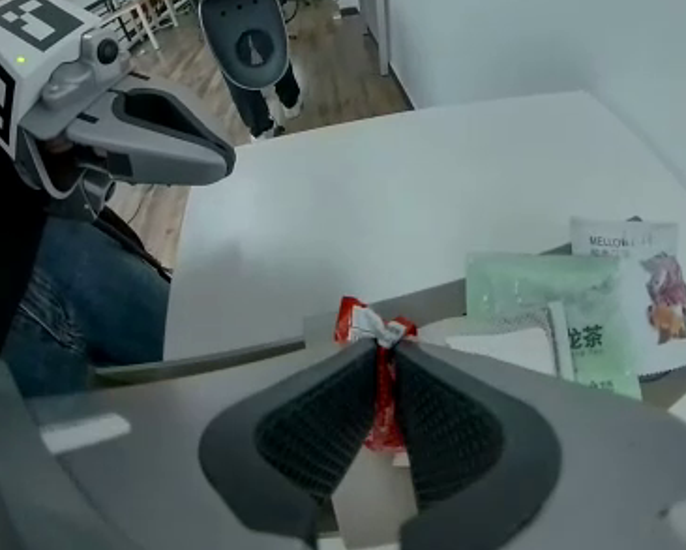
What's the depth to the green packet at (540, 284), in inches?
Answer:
around 5.2 in
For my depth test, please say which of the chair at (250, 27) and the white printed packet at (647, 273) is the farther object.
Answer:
the chair
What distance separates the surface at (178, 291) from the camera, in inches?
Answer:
around 10.5 in
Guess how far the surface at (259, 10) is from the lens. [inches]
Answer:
around 6.6 in
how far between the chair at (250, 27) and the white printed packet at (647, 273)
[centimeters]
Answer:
around 33.9 cm
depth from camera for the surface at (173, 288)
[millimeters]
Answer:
around 270 mm
